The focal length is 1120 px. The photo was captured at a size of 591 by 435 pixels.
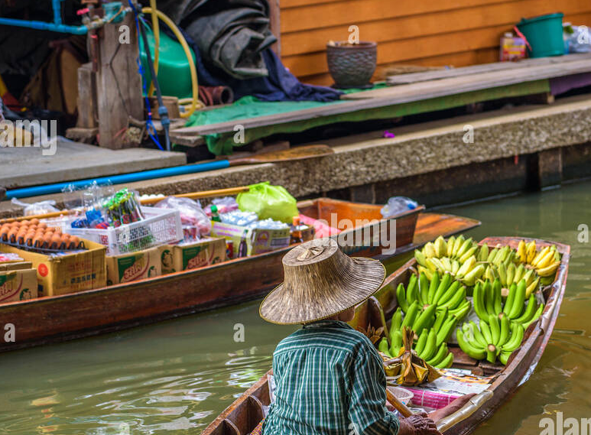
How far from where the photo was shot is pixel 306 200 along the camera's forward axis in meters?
10.7

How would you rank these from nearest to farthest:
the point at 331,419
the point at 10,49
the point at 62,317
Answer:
the point at 331,419 < the point at 62,317 < the point at 10,49

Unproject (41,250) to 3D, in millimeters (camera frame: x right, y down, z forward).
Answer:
(-1827, 240, 8168)

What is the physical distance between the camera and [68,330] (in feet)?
26.4

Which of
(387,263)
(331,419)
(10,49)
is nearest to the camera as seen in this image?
(331,419)

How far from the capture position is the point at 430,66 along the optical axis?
534 inches

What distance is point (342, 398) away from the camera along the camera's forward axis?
16.5ft

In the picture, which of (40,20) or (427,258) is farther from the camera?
(40,20)

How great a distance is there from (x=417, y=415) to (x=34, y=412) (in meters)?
2.55

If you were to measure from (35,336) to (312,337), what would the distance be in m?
3.45

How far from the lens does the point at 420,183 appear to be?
12.0m

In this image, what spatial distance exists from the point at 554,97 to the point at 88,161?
625cm

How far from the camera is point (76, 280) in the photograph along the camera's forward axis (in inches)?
315

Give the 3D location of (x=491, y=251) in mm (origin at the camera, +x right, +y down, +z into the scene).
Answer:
(1463, 250, 8299)

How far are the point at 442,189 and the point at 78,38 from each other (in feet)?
13.6

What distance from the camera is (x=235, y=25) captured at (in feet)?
37.1

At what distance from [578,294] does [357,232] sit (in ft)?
6.19

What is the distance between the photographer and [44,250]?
26.8 feet

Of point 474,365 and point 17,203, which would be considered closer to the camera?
point 474,365

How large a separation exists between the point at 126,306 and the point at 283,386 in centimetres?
333

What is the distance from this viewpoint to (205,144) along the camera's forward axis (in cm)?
1081

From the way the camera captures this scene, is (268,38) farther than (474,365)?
Yes

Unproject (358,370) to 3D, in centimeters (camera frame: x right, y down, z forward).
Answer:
(28, 69, 502)
